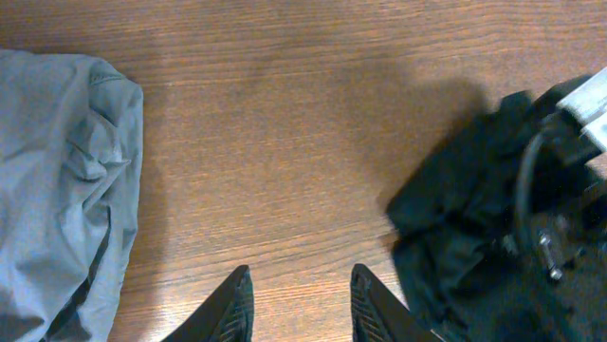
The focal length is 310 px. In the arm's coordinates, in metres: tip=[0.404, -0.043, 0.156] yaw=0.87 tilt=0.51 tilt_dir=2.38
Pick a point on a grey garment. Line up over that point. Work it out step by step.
Grey garment: at (70, 101)
Spot straight below the gripper: (295, 221)
Offset right in the picture ~ -0.152 m
Offset up in the picture ~ 0.085 m
Picture right, in the arm's axes = (cos(yaw), sin(yaw)) = (cos(0.87), sin(0.87)) = (0.645, 0.764)
Picture up, in the arm's axes = (-sin(yaw), cos(yaw)) = (-0.764, 0.645)
Move = offset right * picture right + offset up * picture up = -0.152 * (0.645, 0.764) + 0.085 * (-0.764, 0.645) = (-0.163, -0.061) m
Target = tip + move = (0.404, -0.043) + (-0.163, -0.061) = (0.241, -0.104) m
Distance to move = sqrt((-0.163)**2 + (-0.061)**2) = 0.174 m
Lined up to begin with (within 0.02 m)? 0.174 >= 0.02, so no
